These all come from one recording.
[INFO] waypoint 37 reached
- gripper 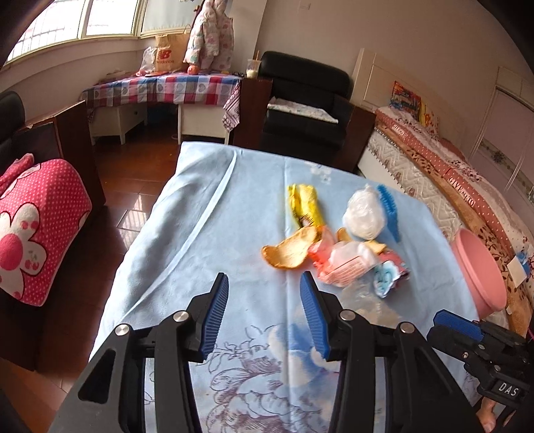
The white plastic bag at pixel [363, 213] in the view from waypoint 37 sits 232 millimeters from the camera.
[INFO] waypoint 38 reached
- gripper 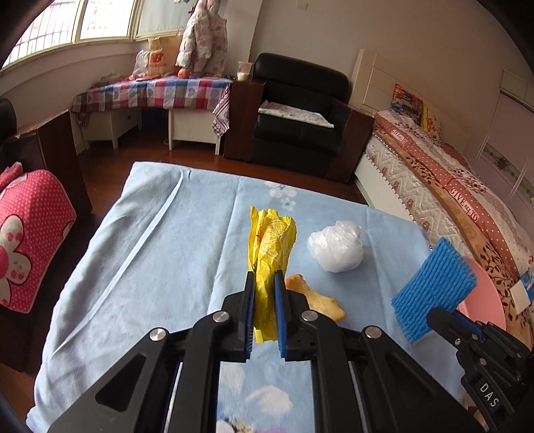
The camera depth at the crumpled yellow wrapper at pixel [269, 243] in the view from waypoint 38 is 132 millimeters.
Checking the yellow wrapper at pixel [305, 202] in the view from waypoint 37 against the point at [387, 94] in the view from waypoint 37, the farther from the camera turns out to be the point at [387, 94] in the view from waypoint 37.
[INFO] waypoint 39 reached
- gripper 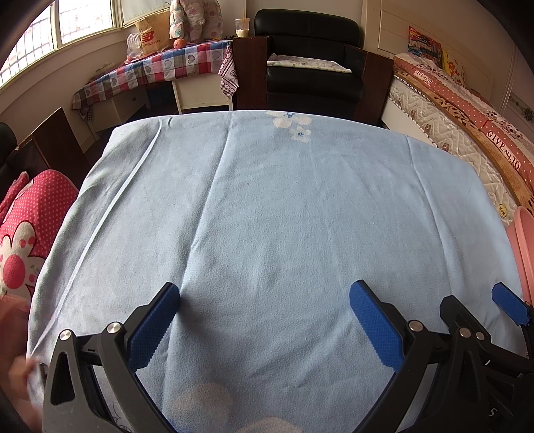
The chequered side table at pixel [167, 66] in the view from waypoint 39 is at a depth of 850 millimeters.
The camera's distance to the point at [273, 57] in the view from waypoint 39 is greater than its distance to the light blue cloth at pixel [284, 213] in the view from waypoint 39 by 755 millimeters.
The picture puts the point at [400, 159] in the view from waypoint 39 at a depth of 188 millimeters.
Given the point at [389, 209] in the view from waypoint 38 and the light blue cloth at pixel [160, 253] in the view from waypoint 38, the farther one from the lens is the point at [389, 209] in the view from waypoint 38.
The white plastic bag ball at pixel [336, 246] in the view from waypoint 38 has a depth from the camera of 208 millimeters.
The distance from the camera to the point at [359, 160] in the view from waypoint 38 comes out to 1321 millimeters.
